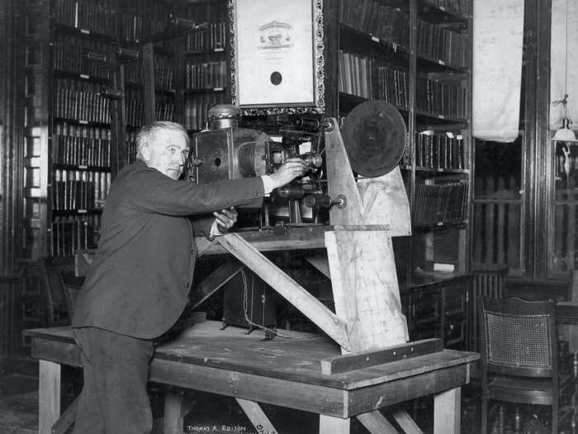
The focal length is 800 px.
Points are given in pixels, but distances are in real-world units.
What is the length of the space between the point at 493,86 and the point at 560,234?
1.24 metres

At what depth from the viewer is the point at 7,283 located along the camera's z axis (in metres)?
5.76

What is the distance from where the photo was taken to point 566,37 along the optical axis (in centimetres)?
580

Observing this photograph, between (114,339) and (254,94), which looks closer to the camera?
(114,339)

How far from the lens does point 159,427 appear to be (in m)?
4.01

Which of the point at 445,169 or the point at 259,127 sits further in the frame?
the point at 445,169

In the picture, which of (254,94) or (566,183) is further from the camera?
(566,183)

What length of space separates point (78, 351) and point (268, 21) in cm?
180

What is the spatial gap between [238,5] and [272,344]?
5.85ft

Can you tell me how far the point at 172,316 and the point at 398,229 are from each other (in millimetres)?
772

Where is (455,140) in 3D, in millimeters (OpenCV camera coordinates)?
(1303, -602, 6281)

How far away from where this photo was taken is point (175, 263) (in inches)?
101

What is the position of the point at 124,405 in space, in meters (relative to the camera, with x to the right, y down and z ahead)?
(-0.51, 0.59, 2.49)

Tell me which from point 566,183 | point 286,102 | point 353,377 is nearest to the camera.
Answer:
point 353,377

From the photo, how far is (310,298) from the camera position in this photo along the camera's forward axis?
2.38 metres

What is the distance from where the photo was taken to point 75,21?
20.3 ft

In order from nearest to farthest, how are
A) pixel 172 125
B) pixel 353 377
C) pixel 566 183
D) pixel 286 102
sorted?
pixel 353 377 < pixel 172 125 < pixel 286 102 < pixel 566 183

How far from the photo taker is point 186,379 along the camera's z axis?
2531mm

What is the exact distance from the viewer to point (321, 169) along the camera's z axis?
2590mm

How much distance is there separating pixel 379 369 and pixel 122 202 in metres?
0.97

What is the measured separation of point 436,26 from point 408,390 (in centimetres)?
443

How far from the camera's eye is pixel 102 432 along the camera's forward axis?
8.54ft

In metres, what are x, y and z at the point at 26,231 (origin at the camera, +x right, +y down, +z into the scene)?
(-1.91, 0.10, 5.82)
